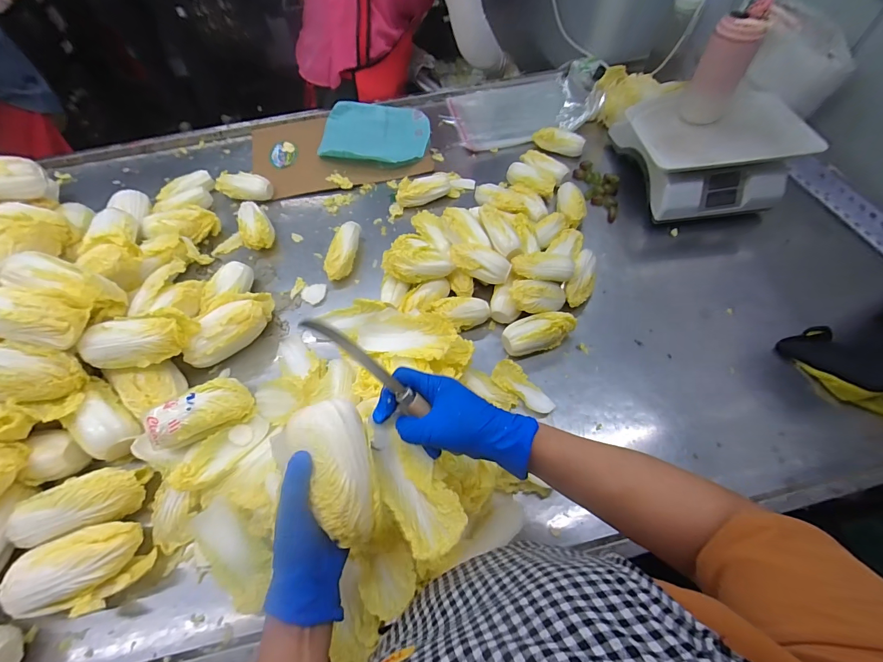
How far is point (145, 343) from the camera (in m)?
0.545
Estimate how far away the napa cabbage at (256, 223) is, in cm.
78.7
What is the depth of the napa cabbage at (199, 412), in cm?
55.3
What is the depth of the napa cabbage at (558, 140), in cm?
87.4
